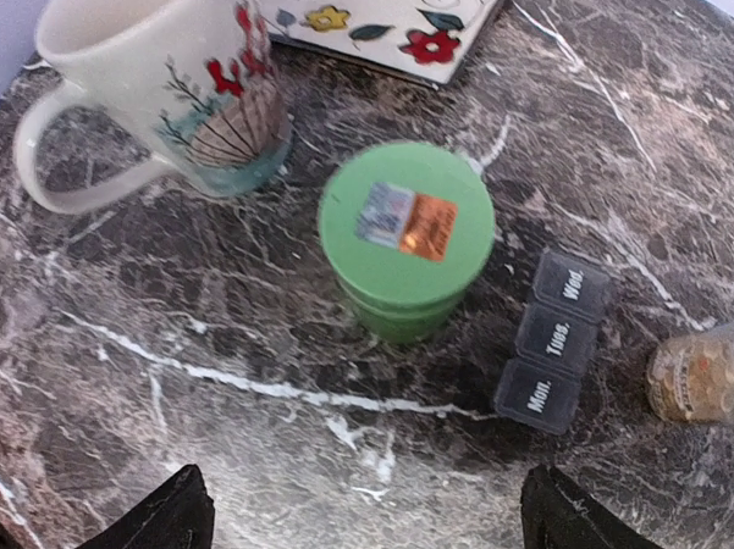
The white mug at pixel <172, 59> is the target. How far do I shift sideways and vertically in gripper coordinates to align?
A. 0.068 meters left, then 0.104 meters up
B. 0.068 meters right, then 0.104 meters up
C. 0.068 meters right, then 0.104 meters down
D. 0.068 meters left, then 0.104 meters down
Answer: A
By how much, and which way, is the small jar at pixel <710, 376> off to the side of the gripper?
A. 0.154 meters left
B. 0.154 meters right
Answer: B
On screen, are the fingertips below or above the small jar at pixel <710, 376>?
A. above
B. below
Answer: B
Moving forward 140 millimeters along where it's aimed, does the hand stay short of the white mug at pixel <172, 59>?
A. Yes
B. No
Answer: B
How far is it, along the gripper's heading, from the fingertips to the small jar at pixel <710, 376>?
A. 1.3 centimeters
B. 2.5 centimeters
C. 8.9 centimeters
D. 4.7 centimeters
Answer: D
